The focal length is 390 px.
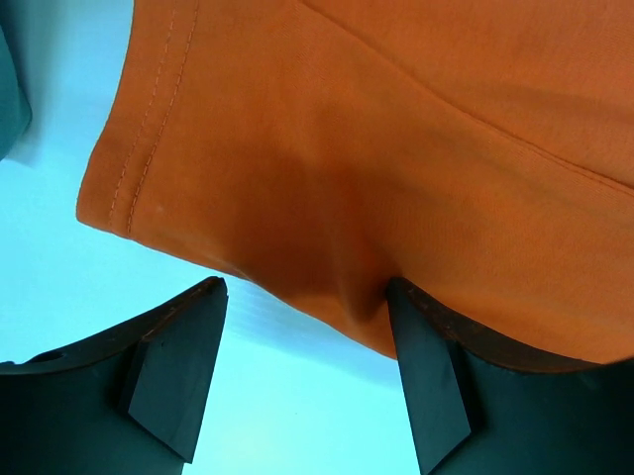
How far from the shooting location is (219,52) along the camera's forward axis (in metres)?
0.13

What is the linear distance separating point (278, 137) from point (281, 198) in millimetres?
22

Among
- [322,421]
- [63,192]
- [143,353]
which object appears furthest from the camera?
[322,421]

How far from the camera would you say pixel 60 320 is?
0.687 feet

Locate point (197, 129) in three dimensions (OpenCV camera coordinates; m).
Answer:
(-0.043, -0.041, 0.137)

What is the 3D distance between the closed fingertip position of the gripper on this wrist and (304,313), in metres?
0.02

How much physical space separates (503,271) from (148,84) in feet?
0.47

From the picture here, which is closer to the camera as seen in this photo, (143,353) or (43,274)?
(143,353)

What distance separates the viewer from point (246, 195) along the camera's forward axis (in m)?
0.14

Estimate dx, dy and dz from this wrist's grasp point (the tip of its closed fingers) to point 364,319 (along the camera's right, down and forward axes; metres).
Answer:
(0.023, 0.014, 0.005)

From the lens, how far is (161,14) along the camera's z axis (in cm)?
12.7

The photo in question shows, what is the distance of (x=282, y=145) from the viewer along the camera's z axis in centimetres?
13.6

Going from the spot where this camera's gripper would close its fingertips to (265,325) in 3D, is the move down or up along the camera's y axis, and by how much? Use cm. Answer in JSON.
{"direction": "down", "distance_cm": 2.2}

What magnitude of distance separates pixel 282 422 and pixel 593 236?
166 mm

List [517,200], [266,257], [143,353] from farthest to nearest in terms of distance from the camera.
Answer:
1. [266,257]
2. [517,200]
3. [143,353]

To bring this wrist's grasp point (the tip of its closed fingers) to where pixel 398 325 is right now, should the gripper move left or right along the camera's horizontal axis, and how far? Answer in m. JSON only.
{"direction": "right", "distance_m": 0.034}

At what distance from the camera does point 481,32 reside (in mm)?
113

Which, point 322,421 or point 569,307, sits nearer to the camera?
point 569,307

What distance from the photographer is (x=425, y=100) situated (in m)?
0.12

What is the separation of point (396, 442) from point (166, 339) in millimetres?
138

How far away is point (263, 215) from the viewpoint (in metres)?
0.14

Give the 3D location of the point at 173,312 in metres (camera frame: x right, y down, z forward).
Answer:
(-0.043, 0.021, 0.115)

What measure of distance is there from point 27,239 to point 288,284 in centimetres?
13.9

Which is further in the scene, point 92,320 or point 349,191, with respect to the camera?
point 92,320

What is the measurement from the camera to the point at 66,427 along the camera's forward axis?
0.07m

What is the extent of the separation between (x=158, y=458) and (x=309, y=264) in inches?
3.12

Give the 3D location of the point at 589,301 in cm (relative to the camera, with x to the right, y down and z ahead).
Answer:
(9.5, 2.1, 13.5)
